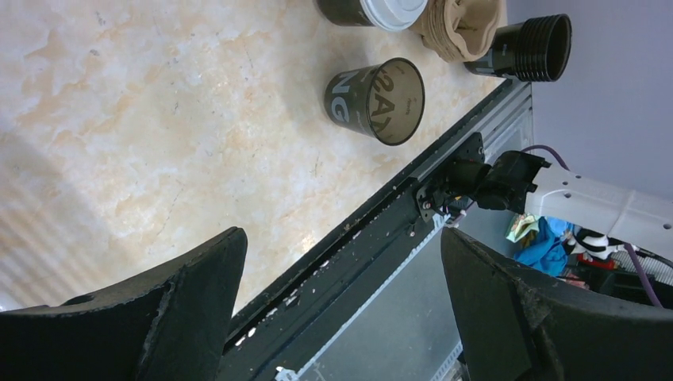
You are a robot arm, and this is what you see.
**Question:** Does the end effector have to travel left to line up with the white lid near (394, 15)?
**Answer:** no

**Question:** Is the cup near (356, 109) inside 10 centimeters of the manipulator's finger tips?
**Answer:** no

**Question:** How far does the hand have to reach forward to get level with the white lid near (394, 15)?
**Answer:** 0.241 meters

